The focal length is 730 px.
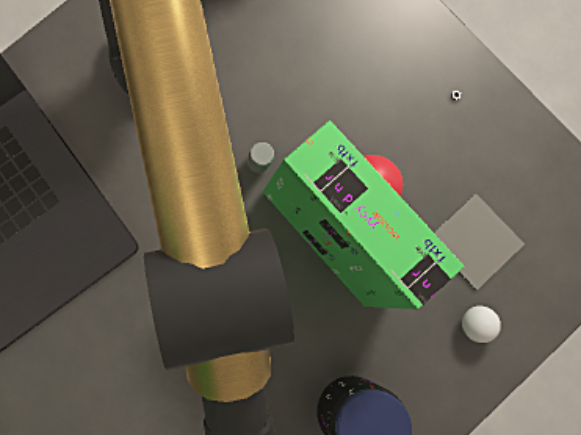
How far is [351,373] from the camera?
846mm

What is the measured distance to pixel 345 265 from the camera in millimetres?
773

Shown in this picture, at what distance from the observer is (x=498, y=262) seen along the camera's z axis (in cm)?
87.8

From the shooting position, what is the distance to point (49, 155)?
0.81m

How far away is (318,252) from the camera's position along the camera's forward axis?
844 mm

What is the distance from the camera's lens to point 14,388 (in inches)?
31.29

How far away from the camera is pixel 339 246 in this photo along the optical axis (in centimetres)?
73.1
